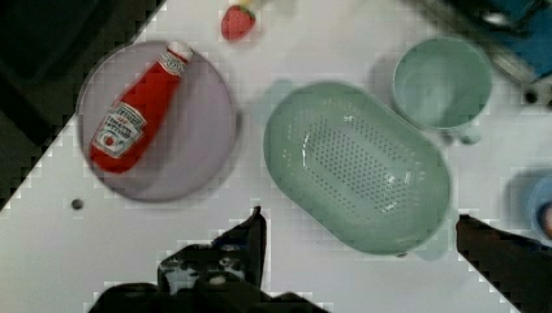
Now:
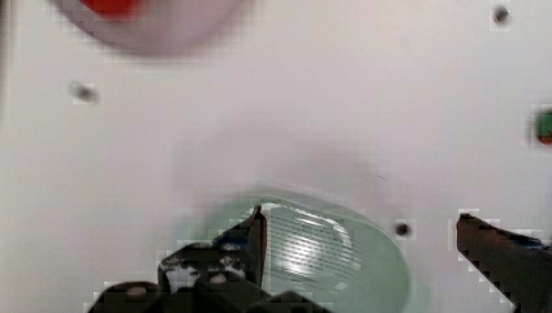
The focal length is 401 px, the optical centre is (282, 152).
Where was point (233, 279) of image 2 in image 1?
on the gripper
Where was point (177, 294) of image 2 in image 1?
on the gripper
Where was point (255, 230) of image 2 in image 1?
on the gripper
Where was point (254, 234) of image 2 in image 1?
on the gripper
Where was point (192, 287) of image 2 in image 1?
on the gripper
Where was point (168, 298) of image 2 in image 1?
on the gripper
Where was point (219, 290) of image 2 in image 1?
on the gripper
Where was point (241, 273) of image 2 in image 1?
on the gripper
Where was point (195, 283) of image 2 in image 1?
on the gripper
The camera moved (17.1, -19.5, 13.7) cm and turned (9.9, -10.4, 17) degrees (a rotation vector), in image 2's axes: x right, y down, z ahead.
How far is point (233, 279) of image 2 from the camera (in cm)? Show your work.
Same point in image 1: it moves with the camera, so can't triangulate
Depth ~ 10.1 cm
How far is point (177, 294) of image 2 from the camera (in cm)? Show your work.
Same point in image 1: it moves with the camera, so can't triangulate
Depth ~ 10.2 cm
